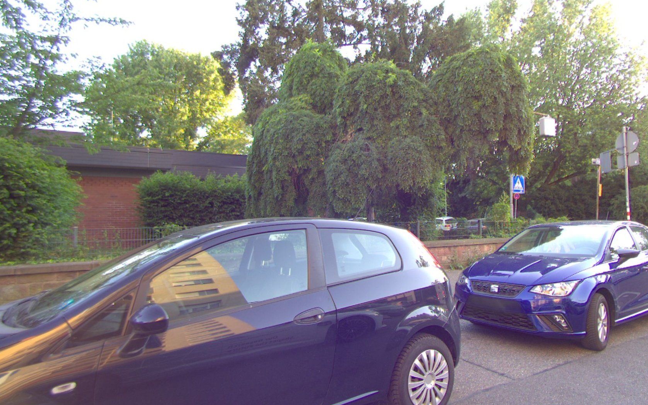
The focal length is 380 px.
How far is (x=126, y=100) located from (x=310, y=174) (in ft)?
18.6

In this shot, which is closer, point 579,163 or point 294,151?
point 294,151

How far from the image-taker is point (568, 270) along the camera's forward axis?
413 centimetres

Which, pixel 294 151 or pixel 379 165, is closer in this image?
pixel 379 165

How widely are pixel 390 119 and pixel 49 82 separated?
7.92 m

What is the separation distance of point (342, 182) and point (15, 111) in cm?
770

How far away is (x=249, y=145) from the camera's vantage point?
36.2ft

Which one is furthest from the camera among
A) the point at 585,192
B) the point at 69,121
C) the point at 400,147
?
the point at 585,192

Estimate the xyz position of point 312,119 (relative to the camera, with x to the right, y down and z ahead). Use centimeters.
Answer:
(-31, -211, 1014)

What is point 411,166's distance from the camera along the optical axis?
8.80m

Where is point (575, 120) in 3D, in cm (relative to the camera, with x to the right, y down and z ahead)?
(1849, -578, 2713)

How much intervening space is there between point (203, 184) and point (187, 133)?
29346 millimetres

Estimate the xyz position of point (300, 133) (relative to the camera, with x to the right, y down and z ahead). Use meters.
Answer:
(-0.61, -1.72, 9.93)

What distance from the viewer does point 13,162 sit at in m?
6.14

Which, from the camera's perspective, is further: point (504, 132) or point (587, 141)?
point (587, 141)

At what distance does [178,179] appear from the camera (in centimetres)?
1430

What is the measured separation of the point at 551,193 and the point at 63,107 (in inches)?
1195

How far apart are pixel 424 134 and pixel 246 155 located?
510cm

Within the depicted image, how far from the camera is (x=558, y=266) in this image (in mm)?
4196

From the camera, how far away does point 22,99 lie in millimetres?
8168

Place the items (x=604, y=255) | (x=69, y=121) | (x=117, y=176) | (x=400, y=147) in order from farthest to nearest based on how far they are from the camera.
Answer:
1. (x=117, y=176)
2. (x=69, y=121)
3. (x=400, y=147)
4. (x=604, y=255)

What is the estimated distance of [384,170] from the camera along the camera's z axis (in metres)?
9.40

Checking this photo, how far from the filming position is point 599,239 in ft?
15.2
